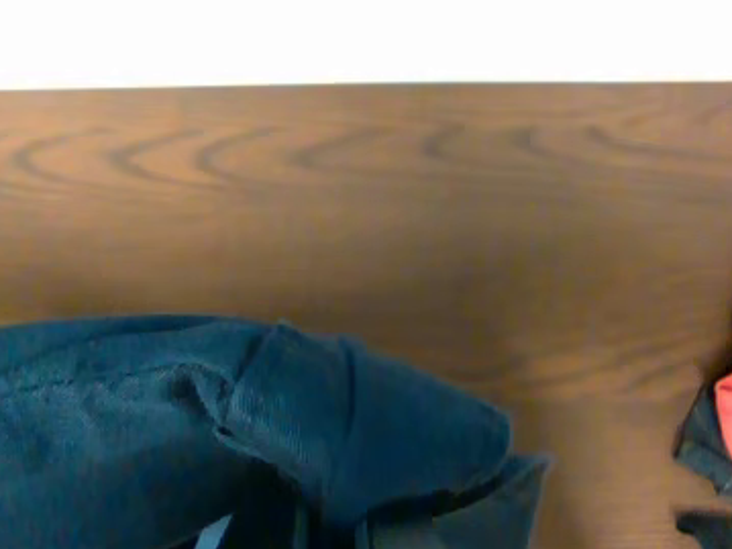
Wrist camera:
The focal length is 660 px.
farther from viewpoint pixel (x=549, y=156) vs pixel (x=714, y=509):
Pixel (x=549, y=156).
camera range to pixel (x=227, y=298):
61.8 centimeters.
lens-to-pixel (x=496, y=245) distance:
63.6 centimeters.
